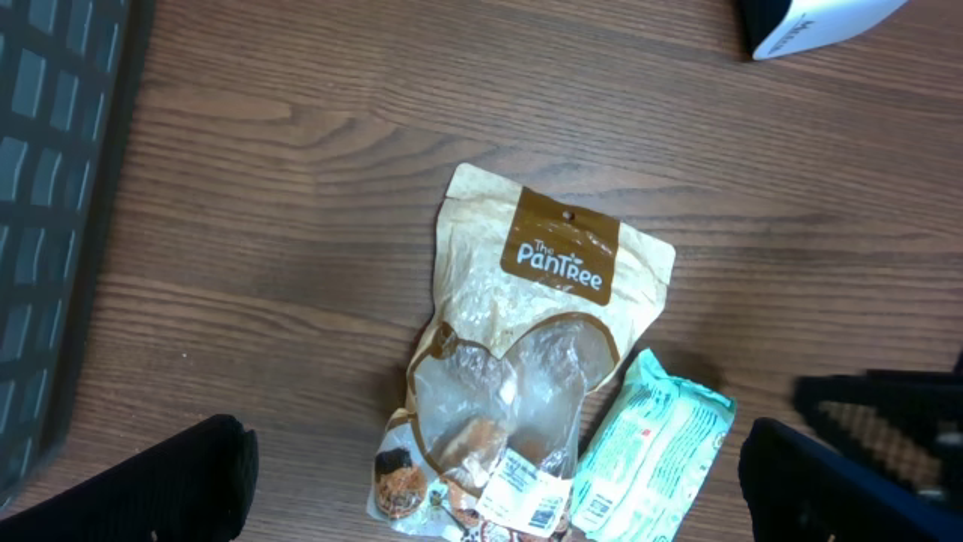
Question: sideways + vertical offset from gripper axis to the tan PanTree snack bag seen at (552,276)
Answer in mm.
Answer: 41 millimetres to the right, then 56 millimetres down

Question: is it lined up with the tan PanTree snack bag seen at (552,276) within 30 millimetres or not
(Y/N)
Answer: N

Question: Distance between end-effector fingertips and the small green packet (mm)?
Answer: 246 millimetres

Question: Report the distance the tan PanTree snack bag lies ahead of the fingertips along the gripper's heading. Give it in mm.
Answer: 185 millimetres

